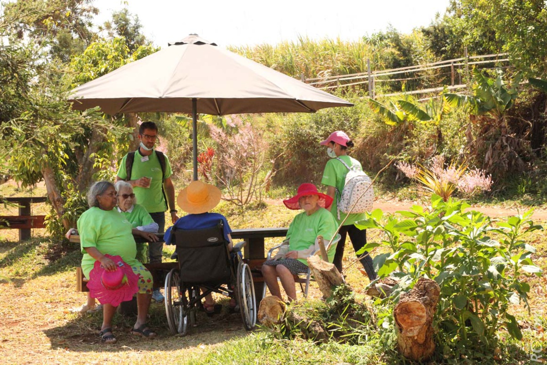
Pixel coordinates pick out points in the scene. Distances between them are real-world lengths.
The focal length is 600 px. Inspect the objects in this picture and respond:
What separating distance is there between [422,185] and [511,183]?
1.72 metres

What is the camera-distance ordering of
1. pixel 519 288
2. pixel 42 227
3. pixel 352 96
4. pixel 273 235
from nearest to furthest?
pixel 519 288
pixel 273 235
pixel 42 227
pixel 352 96

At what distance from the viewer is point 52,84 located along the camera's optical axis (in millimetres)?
4508

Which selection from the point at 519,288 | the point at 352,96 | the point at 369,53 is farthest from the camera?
the point at 369,53

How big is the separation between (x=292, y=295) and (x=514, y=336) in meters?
2.15

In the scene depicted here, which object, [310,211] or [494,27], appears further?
[494,27]

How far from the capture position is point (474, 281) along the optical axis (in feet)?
11.6

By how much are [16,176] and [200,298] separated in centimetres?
211

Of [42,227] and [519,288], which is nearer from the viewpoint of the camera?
[519,288]

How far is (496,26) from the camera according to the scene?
11672 mm

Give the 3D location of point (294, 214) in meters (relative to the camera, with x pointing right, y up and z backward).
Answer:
(0.42, -0.63, -11.91)

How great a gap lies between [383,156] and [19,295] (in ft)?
31.9

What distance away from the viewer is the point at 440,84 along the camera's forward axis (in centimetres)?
2073

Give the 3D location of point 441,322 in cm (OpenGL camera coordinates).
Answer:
(102, -85, -364)

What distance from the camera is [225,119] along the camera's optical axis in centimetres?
1641

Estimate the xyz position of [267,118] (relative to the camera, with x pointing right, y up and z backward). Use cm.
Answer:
(-22, 220, -2066)

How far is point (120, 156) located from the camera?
10.5m

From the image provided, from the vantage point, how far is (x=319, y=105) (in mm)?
6184

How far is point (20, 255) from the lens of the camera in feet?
32.2

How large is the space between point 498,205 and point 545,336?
691 centimetres

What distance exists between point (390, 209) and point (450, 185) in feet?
4.90

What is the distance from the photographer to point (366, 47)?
23.6 meters

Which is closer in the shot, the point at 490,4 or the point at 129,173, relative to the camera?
the point at 129,173
